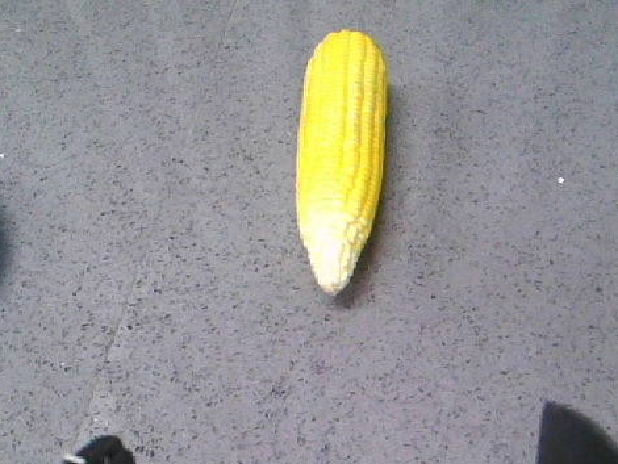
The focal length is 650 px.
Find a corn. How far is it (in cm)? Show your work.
Pixel: (346, 82)
Edge pixels: (298, 160), (383, 164)
Size in the image = √((383 − 298)² + (164 − 160)²) = 85 px
Actual size ≈ 4.5 cm
Distance = focal length × actual size ÷ size in the image = 650 × 4.5 ÷ 85 = 34.4 cm
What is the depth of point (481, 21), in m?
0.485
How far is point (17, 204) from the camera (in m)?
0.374
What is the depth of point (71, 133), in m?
0.412
